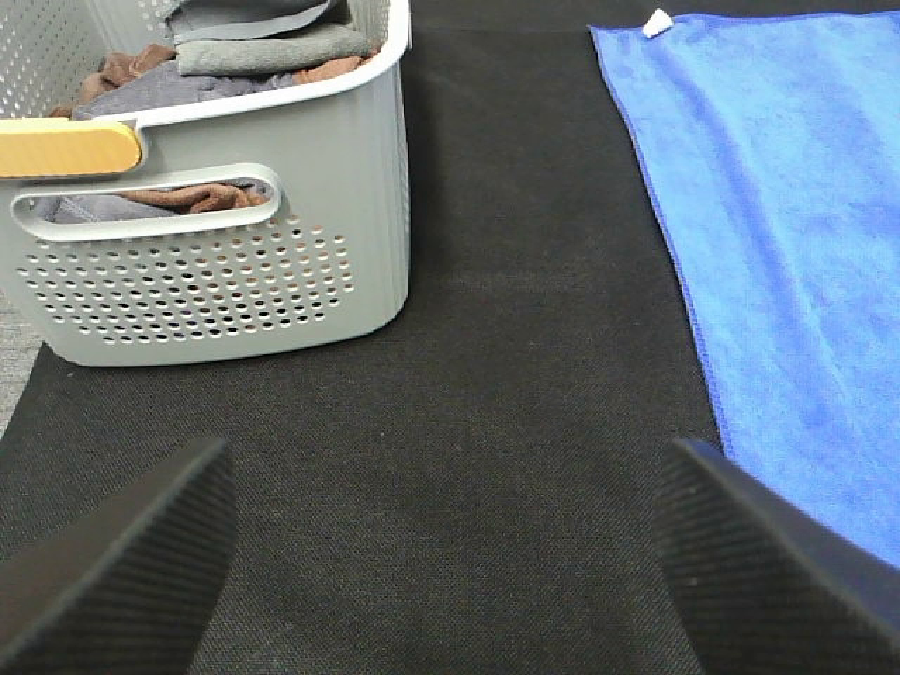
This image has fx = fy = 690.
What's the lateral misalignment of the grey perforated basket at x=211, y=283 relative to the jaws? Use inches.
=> Left: 4.9 inches.
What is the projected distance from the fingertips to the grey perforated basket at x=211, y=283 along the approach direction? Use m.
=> 0.262 meters.
